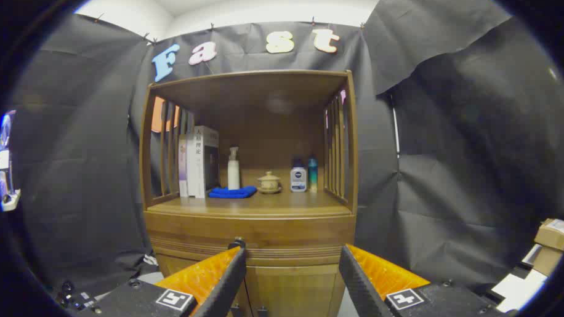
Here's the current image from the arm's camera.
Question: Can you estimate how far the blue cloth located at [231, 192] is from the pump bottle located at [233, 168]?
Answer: about 129 millimeters

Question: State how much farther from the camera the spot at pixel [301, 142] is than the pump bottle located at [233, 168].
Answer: about 124 millimeters

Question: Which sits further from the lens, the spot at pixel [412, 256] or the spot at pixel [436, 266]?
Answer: the spot at pixel [412, 256]

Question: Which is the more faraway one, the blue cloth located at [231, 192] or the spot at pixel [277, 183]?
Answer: the spot at pixel [277, 183]

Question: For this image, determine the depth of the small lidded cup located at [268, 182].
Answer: about 831 millimeters

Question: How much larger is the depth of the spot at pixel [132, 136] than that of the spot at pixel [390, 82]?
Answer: about 151 millimeters

